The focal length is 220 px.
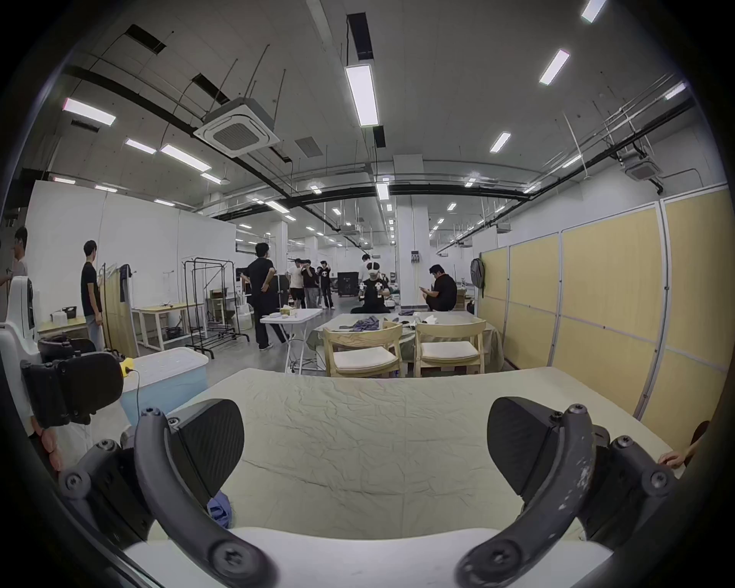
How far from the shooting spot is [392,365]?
5.115 ft

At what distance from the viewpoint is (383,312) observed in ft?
10.687

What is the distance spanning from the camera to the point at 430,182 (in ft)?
21.197

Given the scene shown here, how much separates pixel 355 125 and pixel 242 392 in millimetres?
6378

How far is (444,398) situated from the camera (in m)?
0.892

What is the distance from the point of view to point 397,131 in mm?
5172

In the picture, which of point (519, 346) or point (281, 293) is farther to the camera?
point (281, 293)

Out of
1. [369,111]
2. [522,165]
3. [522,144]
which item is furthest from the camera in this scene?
[522,165]

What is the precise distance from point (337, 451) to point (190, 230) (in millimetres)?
6499

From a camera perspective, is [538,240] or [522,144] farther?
[522,144]

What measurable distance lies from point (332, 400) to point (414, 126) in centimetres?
672.2

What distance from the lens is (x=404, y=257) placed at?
685.8cm

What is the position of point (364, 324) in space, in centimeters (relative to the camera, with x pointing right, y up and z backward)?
(-4.0, -33.4, -238.5)

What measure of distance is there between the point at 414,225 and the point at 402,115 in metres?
3.458

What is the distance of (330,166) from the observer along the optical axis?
7.051 meters

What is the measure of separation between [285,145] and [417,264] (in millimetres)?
5726

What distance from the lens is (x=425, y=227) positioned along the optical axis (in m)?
6.686

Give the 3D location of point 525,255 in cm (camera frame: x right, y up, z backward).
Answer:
(163.3, 40.4, -184.4)

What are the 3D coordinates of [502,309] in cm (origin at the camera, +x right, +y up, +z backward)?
(169.0, -18.3, -240.5)

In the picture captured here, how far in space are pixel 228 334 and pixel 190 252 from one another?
2.869 meters

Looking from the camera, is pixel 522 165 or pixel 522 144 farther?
pixel 522 165

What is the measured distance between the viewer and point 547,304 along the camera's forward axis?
1.475 meters

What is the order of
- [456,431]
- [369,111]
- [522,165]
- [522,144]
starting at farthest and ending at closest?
[522,165] > [522,144] > [369,111] > [456,431]
